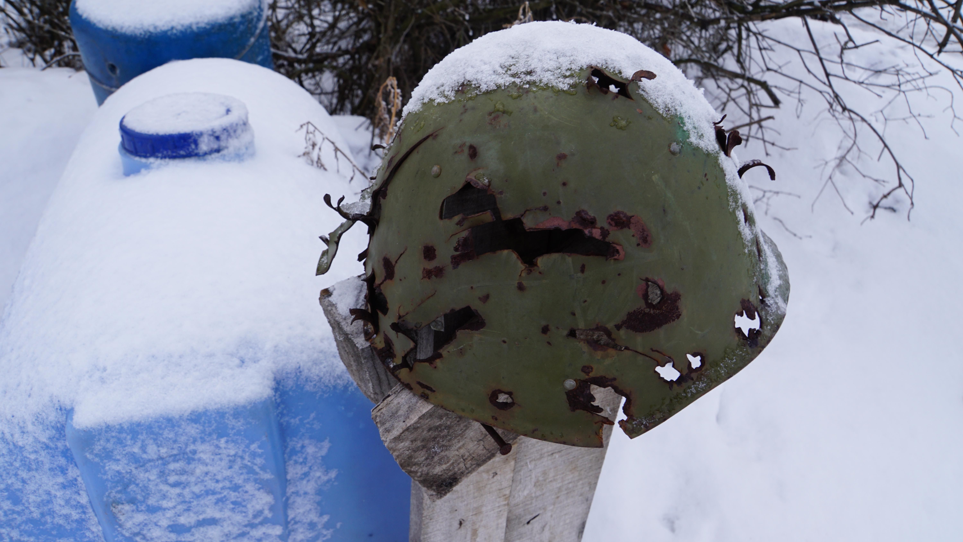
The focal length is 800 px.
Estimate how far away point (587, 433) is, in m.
0.517
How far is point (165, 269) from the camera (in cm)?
69.2
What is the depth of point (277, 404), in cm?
65.2
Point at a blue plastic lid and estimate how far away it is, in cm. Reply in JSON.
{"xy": [187, 127], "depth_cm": 81.8}
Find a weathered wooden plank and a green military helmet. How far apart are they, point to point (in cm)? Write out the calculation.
Weathered wooden plank: pixel (432, 440), depth ≈ 55.8 cm
Green military helmet: pixel (564, 238), depth ≈ 51.5 cm
Gap across the image ≈ 16.4 cm
Depth gap = 55.8 − 51.5 = 4.3 cm
Straight-line distance = √(gap across the image² + depth gap²) = √(16.4² + 4.3²) = 17.0 cm
